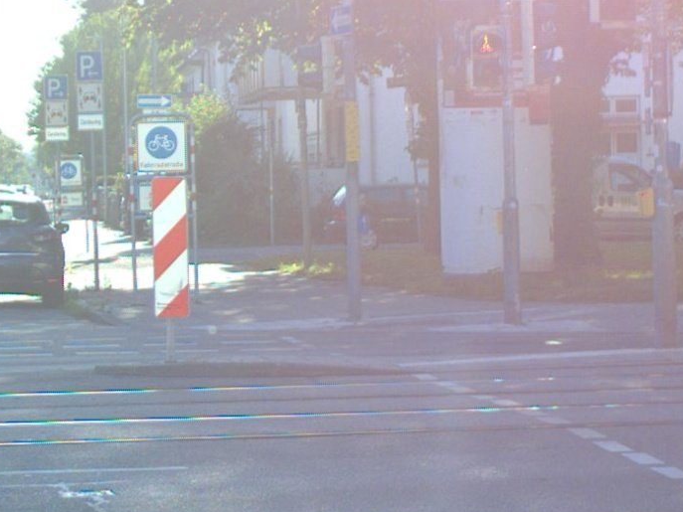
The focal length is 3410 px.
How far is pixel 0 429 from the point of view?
63.0ft

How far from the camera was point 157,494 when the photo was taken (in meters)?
15.6

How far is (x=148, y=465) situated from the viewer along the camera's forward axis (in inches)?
656

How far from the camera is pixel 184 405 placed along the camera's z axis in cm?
2108

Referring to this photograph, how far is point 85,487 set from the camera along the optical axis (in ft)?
51.6

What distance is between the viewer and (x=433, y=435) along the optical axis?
18046 mm

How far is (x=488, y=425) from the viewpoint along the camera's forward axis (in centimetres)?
1884
